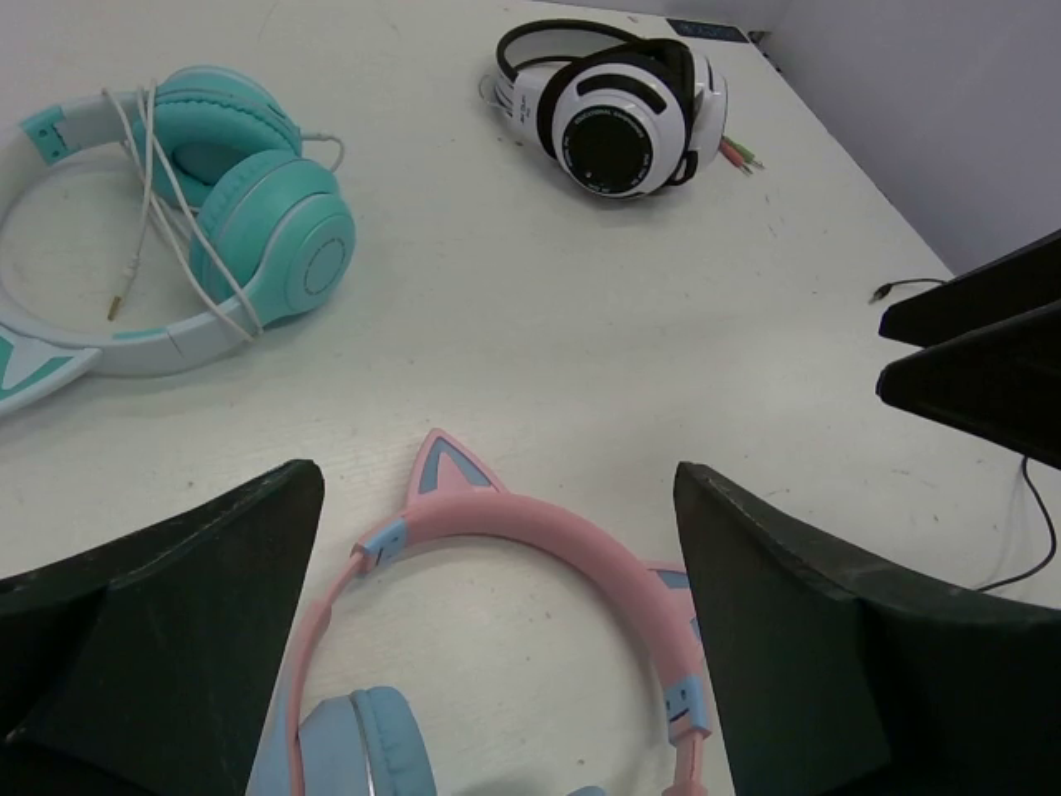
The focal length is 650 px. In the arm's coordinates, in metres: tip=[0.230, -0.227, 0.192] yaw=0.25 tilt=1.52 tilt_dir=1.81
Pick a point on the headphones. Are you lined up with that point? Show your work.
Headphones: pixel (620, 106)
Spot straight below the gripper: (376, 667)
Gap right in the picture ≈ 0.099 m
Gap up in the picture ≈ 0.342 m
Picture right, in the arm's axes = (cos(yaw), sin(yaw)) = (cos(0.25), sin(0.25)) = (0.969, 0.247)
Picture up, in the arm's axes = (-sin(yaw), cos(yaw)) = (-0.247, 0.969)
Move = gap right · picture right + gap up · picture up = 0.099 · (0.969, 0.247) + 0.342 · (-0.247, 0.969) = (0.011, 0.356) m
Target = tip + move = (0.230, -0.227) + (0.011, 0.356) = (0.241, 0.129) m
Length of the move = √(0.011² + 0.356²) = 0.356 m
Lined up (within 0.02 m)? 0.356 ≥ 0.02, so no
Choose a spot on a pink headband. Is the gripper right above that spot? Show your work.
Pink headband: pixel (458, 498)
Spot straight below the gripper: (376, 667)
Gap right in the picture ≈ 0.024 m
Gap up in the picture ≈ 0.073 m
Picture right, in the arm's axes = (cos(yaw), sin(yaw)) = (cos(0.25), sin(0.25)) = (0.969, 0.247)
Picture up, in the arm's axes = (-sin(yaw), cos(yaw)) = (-0.247, 0.969)
Move = gap right · picture right + gap up · picture up = 0.024 · (0.969, 0.247) + 0.073 · (-0.247, 0.969) = (0.005, 0.077) m
Target = tip + move = (0.230, -0.227) + (0.005, 0.077) = (0.235, -0.150) m
Length of the move = √(0.005² + 0.077²) = 0.077 m
Lined up (within 0.02 m)? 0.077 ≥ 0.02, so no
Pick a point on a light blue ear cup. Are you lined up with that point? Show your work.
Light blue ear cup: pixel (216, 116)
Spot straight below the gripper: (376, 667)
Gap right in the picture ≈ -0.129 m
Gap up in the picture ≈ 0.238 m
Picture right, in the arm's axes = (cos(yaw), sin(yaw)) = (cos(0.25), sin(0.25)) = (0.969, 0.247)
Picture up, in the arm's axes = (-sin(yaw), cos(yaw)) = (-0.247, 0.969)
Move = gap right · picture right + gap up · picture up = -0.129 · (0.969, 0.247) + 0.238 · (-0.247, 0.969) = (-0.184, 0.199) m
Target = tip + move = (0.230, -0.227) + (-0.184, 0.199) = (0.046, -0.028) m
Length of the move = √((-0.184)² + 0.199²) = 0.271 m
Lined up (within 0.02 m)? 0.271 ≥ 0.02, so no
